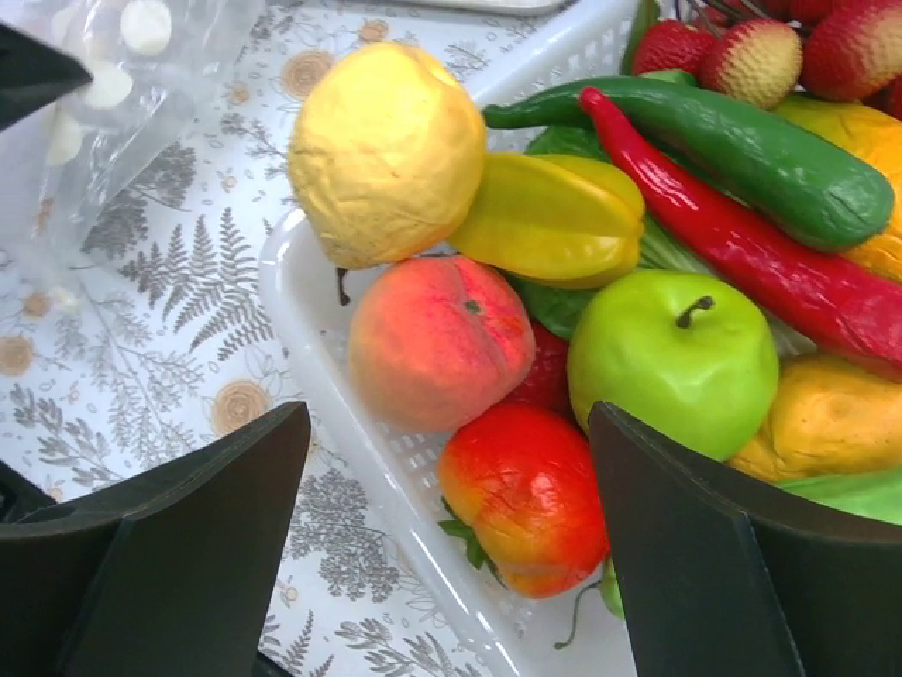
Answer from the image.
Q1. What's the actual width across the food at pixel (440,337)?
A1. approx. 78 mm

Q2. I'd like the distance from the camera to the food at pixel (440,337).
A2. approx. 206 mm

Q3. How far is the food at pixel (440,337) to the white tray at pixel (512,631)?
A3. approx. 124 mm

